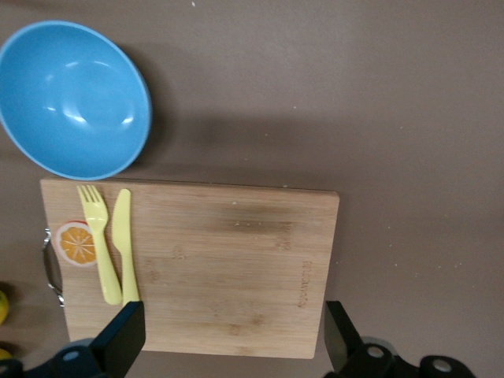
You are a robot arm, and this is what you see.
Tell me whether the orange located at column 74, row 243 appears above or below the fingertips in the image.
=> In the image, the orange located at column 74, row 243 is above the fingertips.
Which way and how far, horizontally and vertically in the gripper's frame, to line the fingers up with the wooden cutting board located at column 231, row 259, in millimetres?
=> You'd move 17 millimetres left and 34 millimetres down.
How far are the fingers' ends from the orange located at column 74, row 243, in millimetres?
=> I'd put it at 273 millimetres.
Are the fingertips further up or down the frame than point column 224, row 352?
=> In the frame, the fingertips appear further up.
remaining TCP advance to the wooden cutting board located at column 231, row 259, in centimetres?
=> Around 19.4 centimetres forward.
